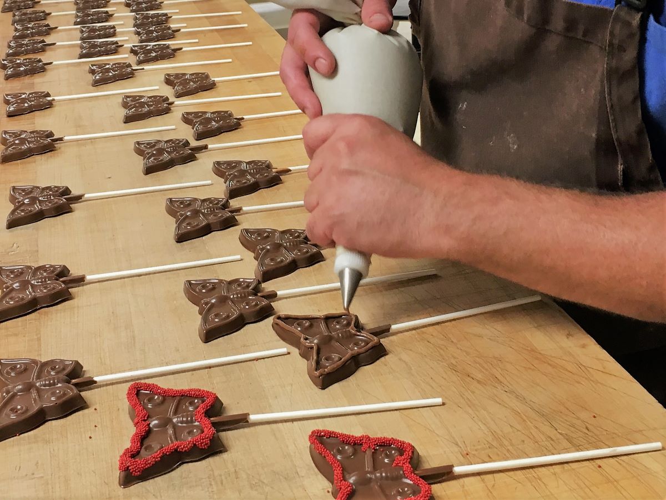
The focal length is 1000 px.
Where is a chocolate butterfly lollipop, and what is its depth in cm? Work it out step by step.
Position in the image: (332, 344)
Endpoints: (273, 329), (385, 355)
Span in the image = √((385 − 273)² + (355 − 329)²) = 115 px
Physical span ≈ 5.9 cm
Depth = focal length × physical span ÷ span in the image = 1000 × 5.9 ÷ 115 = 51.3 cm
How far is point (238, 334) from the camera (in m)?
0.537
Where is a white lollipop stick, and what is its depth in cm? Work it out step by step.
Position in the image: (187, 366)
Endpoints: (93, 380), (287, 350)
Span in the image = √((287 − 93)² + (380 − 350)²) = 196 px
Physical span ≈ 10.0 cm
Depth = focal length × physical span ÷ span in the image = 1000 × 10.0 ÷ 196 = 51.0 cm
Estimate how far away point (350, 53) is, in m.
0.525
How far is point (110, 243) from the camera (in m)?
0.615
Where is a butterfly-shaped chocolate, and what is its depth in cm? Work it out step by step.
Position in the image: (171, 430)
Endpoints: (117, 460), (222, 403)
Span in the image = √((222 − 117)² + (460 − 403)²) = 119 px
Physical span ≈ 5.6 cm
Depth = focal length × physical span ÷ span in the image = 1000 × 5.6 ÷ 119 = 47.1 cm
